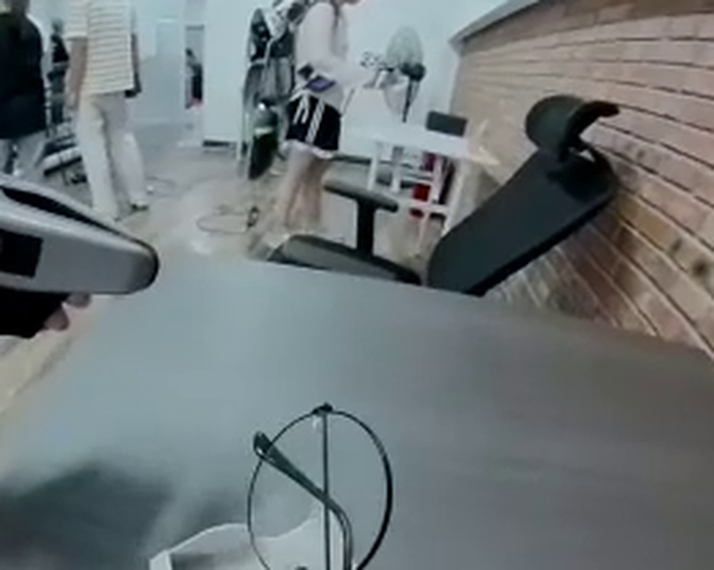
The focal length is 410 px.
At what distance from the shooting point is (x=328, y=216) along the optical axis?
3.073 m

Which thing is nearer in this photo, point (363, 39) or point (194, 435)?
point (194, 435)

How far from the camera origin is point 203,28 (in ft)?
14.722

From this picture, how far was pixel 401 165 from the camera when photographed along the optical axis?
2317mm

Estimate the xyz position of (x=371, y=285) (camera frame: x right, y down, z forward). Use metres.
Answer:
(0.019, -0.001, 0.528)

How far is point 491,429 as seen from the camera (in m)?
0.328

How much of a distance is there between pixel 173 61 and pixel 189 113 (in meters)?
0.645

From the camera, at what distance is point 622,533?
9.65 inches

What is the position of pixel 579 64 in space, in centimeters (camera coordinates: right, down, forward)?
(72.0, -75.7, 127.9)

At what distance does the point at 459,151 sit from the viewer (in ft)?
5.893

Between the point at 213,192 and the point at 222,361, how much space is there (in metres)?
3.340

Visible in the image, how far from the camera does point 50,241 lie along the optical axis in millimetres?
167

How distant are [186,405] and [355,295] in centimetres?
25.2

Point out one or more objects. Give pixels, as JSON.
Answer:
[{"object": "thin wire-rimmed glasses", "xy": [317, 492]}]

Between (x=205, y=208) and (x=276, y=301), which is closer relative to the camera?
(x=276, y=301)

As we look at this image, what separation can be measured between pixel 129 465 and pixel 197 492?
56 millimetres

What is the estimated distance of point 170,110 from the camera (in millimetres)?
4853
